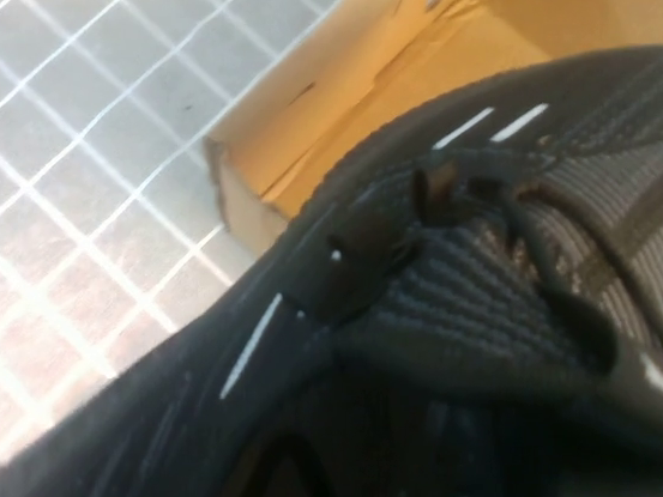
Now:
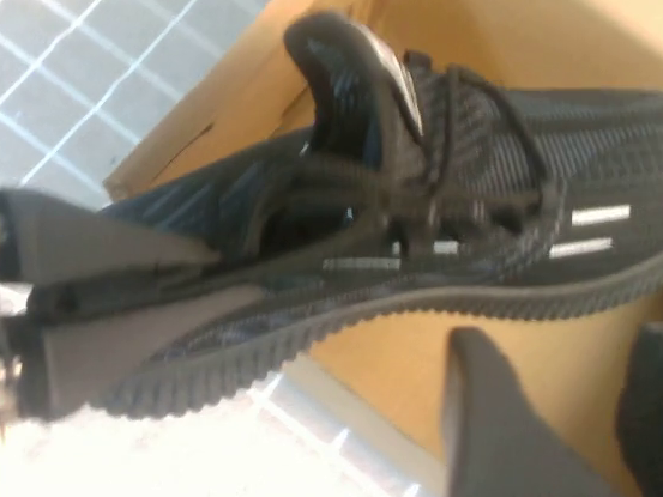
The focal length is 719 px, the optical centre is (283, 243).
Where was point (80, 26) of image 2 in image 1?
out of view
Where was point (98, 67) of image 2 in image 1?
[183, 6]
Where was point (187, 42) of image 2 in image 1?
out of view
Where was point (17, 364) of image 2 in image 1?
moved
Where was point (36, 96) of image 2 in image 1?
[117, 30]
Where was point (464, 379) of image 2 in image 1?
on the gripper
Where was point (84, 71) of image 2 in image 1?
[168, 9]
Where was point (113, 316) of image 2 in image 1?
moved
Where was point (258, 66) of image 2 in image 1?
[364, 15]
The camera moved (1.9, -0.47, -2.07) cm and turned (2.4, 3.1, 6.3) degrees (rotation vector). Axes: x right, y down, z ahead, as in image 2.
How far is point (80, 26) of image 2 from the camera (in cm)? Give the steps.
In image 1: out of view, so can't triangulate
Depth ≈ 46.9 cm
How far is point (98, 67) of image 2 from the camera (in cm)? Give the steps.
In image 1: (183, 6)
Lens distortion: small
With the camera's turn undone = (183, 6) rotated by (-2.4, -3.1, -6.3) degrees = (121, 51)
Parallax in x = 121 - 98 = 23 px
Pixels from centre = 121 - 283 = -162 px
Depth = (focal length · move right - pixels from centre · move ahead) / parallax = (719 · 1.9 - (-162) · (-2.07)) / 23 = (1366.1 - 335.34) / 23 = 1030.76 / 23 = 44.8 cm
